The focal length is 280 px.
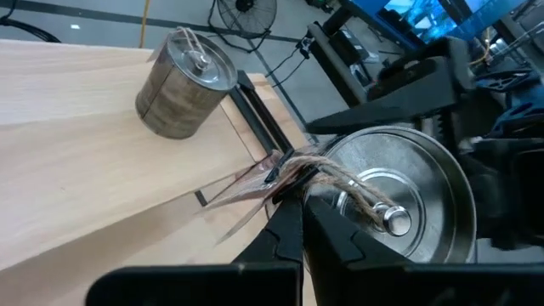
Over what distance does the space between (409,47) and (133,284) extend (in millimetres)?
1271

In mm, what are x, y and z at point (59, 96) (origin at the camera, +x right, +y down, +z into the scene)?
(-200, -56, 254)

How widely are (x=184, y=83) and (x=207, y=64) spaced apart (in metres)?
0.040

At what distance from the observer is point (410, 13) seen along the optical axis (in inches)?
36.21

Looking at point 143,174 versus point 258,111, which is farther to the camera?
point 258,111

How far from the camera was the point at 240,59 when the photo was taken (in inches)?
92.48

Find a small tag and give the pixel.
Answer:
[242,187]

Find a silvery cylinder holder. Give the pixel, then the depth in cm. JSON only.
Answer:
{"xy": [399, 205], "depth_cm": 12.0}

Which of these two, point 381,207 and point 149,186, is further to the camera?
point 149,186

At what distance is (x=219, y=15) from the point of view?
2.486 m

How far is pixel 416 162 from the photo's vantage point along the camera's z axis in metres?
0.124

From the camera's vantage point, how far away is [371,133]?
122 millimetres

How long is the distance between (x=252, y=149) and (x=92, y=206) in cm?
21.1

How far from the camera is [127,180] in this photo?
10.10 inches

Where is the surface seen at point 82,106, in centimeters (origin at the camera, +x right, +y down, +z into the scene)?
(-18.5, -4.8, 26.3)

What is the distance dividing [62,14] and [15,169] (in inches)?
70.03

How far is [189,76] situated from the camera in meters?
0.247

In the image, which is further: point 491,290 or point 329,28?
point 329,28

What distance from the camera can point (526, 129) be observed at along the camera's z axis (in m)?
0.221
